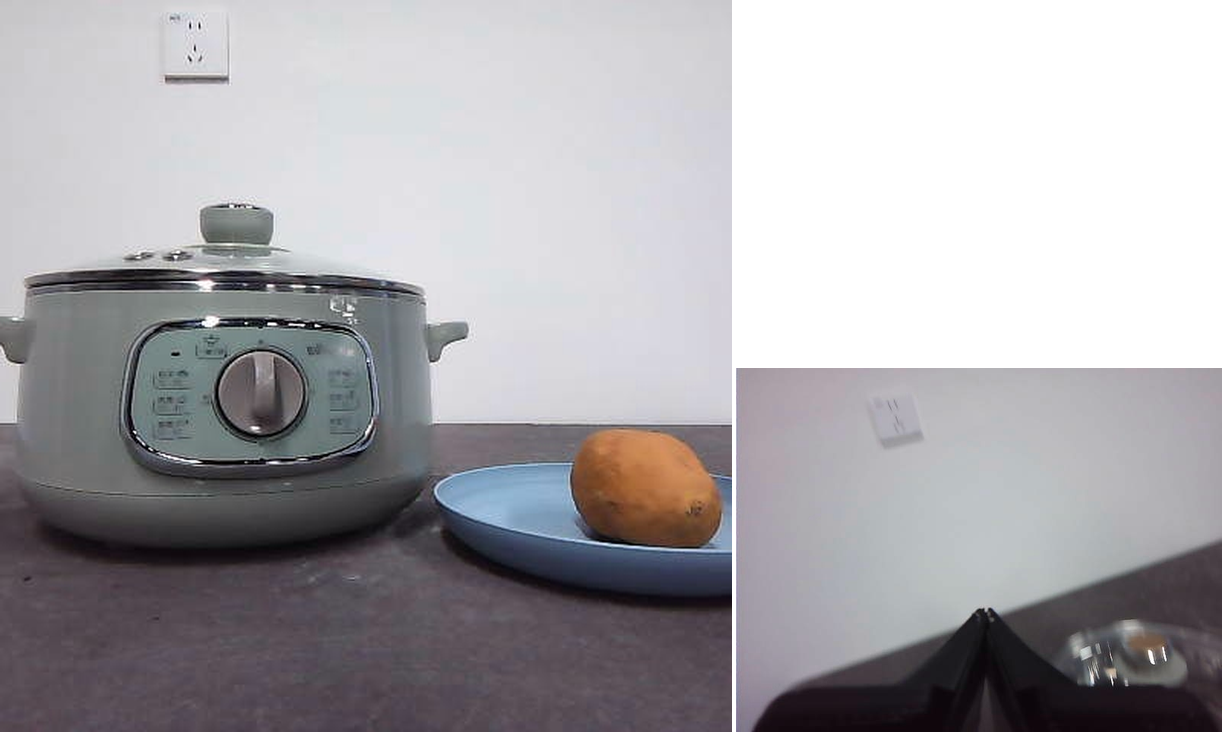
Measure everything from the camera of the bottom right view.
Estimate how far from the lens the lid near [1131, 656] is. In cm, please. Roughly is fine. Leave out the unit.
35
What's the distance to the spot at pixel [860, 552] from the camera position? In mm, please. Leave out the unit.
739
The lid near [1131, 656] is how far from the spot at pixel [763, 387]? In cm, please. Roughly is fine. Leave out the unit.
72
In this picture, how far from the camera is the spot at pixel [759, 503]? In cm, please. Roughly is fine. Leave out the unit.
65
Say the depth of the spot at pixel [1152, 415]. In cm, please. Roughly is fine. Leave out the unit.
84
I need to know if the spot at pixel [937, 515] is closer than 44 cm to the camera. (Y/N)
N
